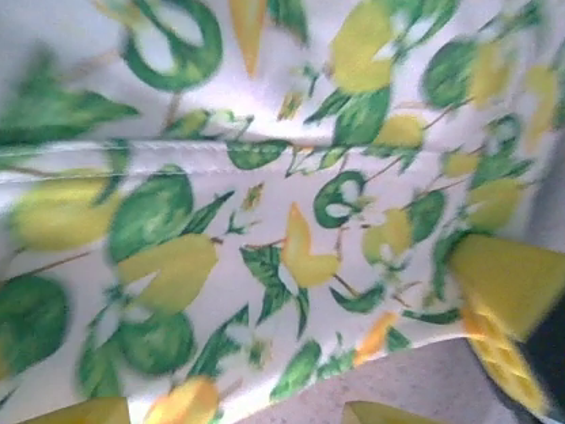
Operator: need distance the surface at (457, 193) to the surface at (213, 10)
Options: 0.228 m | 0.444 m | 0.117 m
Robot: 0.117 m
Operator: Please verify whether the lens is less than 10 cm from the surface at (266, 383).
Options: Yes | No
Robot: No
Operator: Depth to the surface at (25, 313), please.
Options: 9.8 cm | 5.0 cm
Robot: 9.8 cm
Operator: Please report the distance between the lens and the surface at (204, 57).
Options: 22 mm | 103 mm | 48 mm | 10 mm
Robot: 103 mm
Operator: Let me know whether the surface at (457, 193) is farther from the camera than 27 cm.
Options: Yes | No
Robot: No
